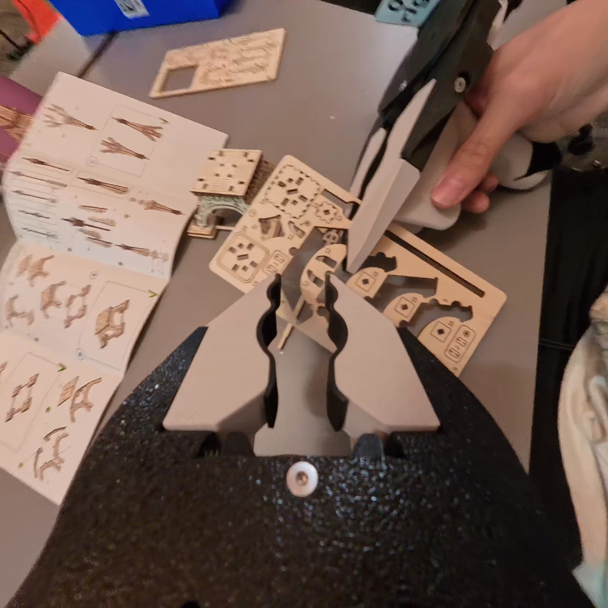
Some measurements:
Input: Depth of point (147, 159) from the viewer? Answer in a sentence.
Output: The estimated depth of point (147, 159) from the camera is 24.7 cm.
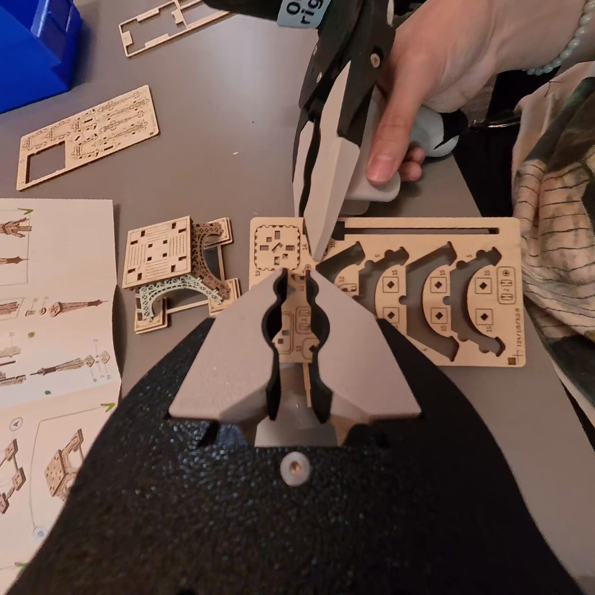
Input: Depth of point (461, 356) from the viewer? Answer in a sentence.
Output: The estimated depth of point (461, 356) from the camera is 15.0 cm.
